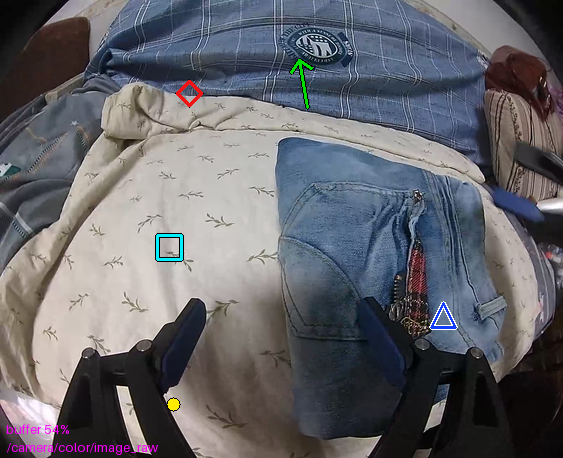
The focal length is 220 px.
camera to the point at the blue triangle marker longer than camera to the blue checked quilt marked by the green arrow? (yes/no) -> No.
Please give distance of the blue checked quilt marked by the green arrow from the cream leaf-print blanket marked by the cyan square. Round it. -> 40 centimeters.
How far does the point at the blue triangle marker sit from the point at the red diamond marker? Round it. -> 51 centimeters.
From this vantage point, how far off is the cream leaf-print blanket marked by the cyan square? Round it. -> 16 centimeters.
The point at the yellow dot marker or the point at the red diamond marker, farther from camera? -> The point at the red diamond marker.
